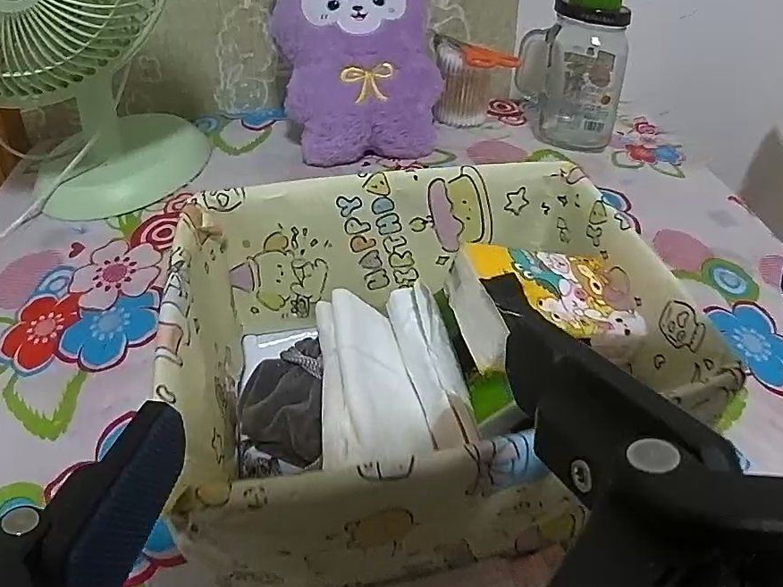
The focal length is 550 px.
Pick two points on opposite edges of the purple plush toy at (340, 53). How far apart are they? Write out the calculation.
Actual size ~ 12.1 cm
Opposite edges: (290, 63), (427, 37)
Size in the image = sqrt((427 - 290)**2 + (63 - 37)**2) = 139 px
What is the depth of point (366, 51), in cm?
43.0
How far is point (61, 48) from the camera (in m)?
0.30
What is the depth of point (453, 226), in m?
0.27
